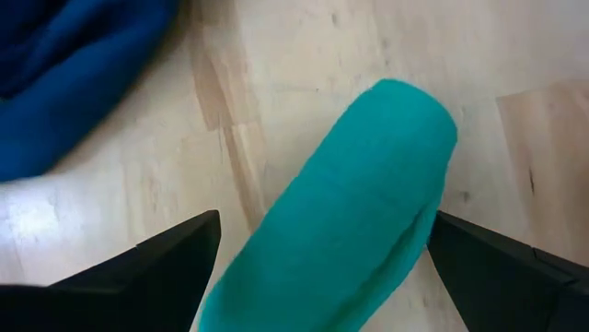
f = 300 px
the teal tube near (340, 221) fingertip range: 15 mm
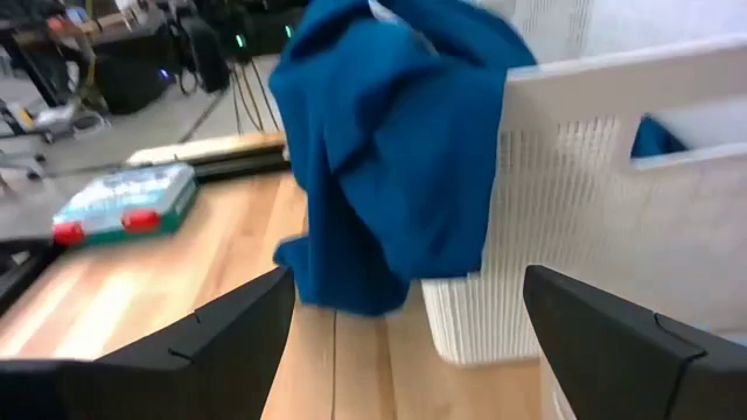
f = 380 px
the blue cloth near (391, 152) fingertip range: 58 mm
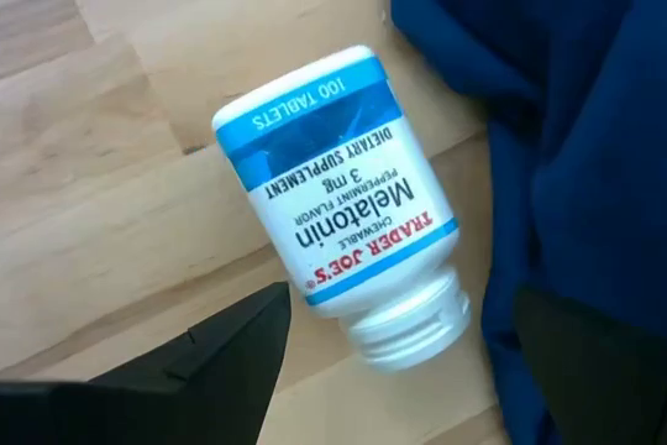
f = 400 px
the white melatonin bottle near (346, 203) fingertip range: 30 mm
